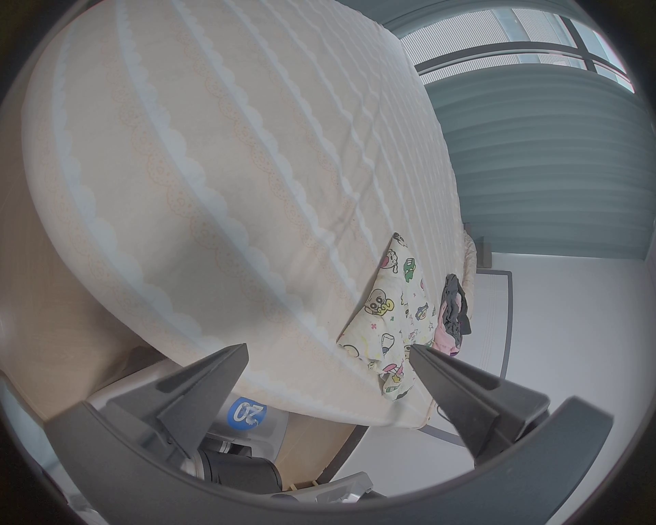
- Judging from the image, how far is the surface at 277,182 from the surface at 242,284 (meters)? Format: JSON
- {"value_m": 0.096}
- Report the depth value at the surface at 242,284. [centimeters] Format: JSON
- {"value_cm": 13.4}
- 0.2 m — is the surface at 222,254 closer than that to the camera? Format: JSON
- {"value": true}
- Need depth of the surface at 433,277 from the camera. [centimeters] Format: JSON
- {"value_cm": 53.6}
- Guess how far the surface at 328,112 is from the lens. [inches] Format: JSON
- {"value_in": 7.6}
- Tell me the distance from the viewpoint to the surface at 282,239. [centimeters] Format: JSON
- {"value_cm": 15.9}
